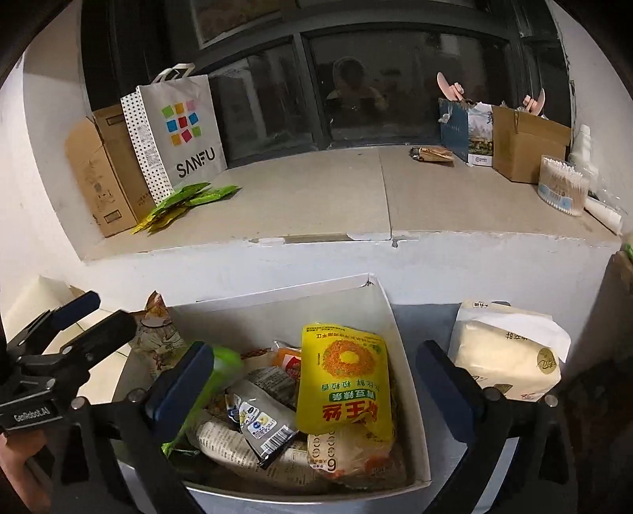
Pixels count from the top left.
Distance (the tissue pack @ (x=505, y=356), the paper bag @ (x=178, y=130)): 34.9 inches
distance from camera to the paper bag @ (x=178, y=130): 22.4 inches
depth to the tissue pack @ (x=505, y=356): 6.7 inches
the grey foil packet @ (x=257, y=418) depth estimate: 7.1 inches
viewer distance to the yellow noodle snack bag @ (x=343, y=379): 7.2 inches
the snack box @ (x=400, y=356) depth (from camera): 6.9 inches
